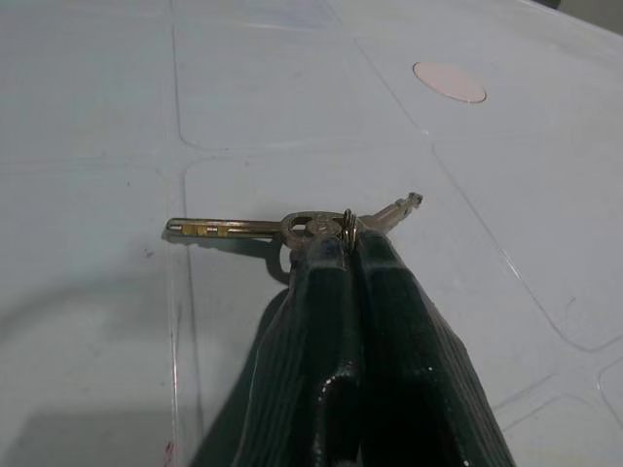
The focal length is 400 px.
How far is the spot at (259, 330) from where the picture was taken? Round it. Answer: approx. 10cm
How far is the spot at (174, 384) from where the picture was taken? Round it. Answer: approx. 9cm
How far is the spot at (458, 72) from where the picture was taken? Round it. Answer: approx. 26cm
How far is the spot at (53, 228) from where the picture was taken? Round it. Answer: approx. 11cm
